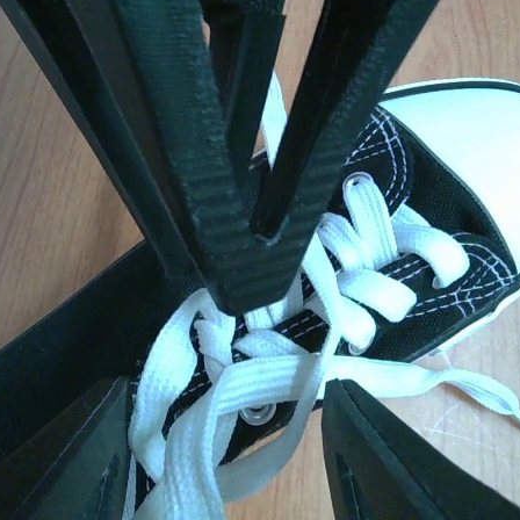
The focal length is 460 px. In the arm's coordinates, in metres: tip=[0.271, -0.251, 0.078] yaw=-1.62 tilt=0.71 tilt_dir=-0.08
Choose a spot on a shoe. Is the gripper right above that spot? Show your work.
Shoe: at (430, 240)
Where the gripper would land: (228, 407)
Gap right in the image ≈ 0.056 m
Gap up in the image ≈ 0.042 m
Image right, in the arm's axes = (cos(yaw), sin(yaw)) = (cos(-1.62), sin(-1.62)) = (-0.049, -0.999)
Image up, in the arm's axes = (-sin(yaw), cos(yaw)) = (0.999, -0.049)
Move = gap right * image right + gap up * image up = 0.056 * (-0.049, -0.999) + 0.042 * (0.999, -0.049) = (0.039, -0.058) m
Goal = tip + move = (0.271, -0.251) + (0.039, -0.058) = (0.310, -0.309) m
Length of the move = sqrt(0.039^2 + (-0.058)^2) = 0.070 m
Lined up (within 0.02 m)? 0.070 >= 0.02, so no
